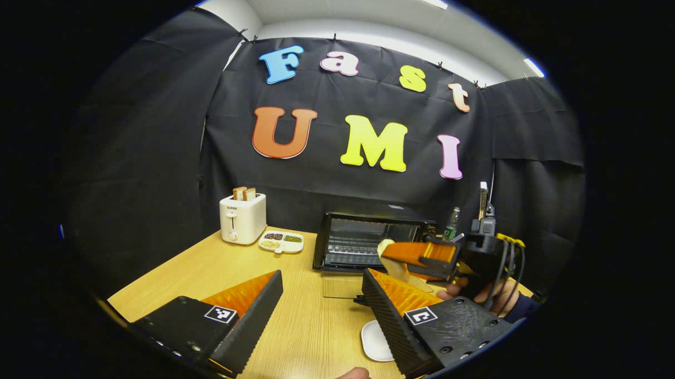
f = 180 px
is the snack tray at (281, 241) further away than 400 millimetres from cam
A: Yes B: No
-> A: Yes
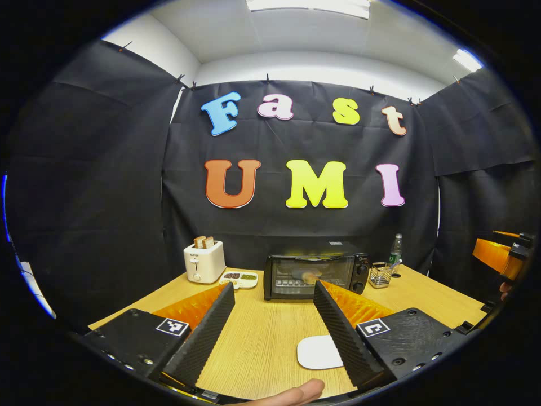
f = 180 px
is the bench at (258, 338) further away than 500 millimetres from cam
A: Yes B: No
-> B: No
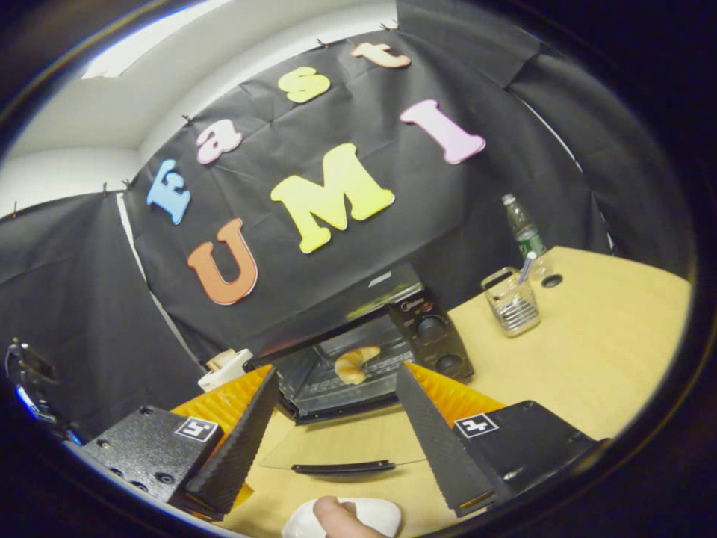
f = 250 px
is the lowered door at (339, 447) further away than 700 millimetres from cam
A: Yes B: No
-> B: No
